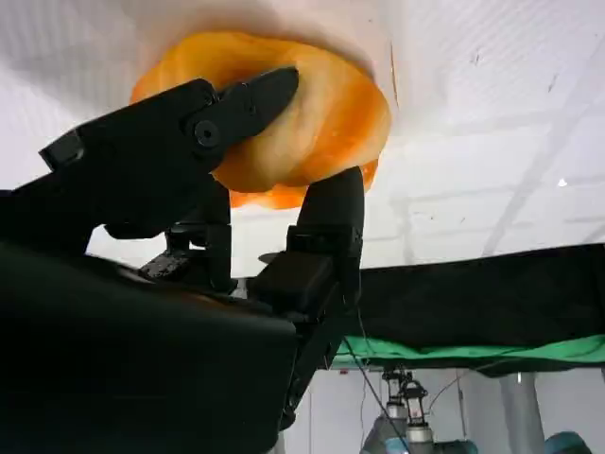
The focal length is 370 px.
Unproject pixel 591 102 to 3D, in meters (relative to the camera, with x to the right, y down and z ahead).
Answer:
(0.139, -0.062, 0.177)

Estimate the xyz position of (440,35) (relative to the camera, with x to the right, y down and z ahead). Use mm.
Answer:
(53, -75, 141)

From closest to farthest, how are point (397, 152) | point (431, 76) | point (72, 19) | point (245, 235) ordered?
point (72, 19) → point (431, 76) → point (397, 152) → point (245, 235)

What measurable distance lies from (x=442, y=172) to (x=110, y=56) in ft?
0.65

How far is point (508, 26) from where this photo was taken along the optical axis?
0.450ft

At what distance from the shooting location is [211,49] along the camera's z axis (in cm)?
12.2

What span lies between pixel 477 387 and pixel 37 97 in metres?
1.84

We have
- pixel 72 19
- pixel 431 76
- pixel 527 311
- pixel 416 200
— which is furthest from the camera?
pixel 527 311

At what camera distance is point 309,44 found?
144mm

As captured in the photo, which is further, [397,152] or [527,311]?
[527,311]

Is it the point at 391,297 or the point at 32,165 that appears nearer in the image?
the point at 32,165

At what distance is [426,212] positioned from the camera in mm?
311

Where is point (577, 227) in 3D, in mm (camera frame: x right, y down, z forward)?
(256, -3, 343)

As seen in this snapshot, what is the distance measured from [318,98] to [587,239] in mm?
386

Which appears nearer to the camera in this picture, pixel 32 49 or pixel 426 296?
pixel 32 49

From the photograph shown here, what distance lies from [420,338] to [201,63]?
29.27 inches

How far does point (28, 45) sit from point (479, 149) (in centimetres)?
22.5

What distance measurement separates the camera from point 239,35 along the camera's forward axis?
129 mm

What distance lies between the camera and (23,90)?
164 mm

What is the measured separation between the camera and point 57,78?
15.8 centimetres

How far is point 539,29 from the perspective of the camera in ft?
0.45

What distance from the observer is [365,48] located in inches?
5.78

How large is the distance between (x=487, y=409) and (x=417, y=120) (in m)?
1.72
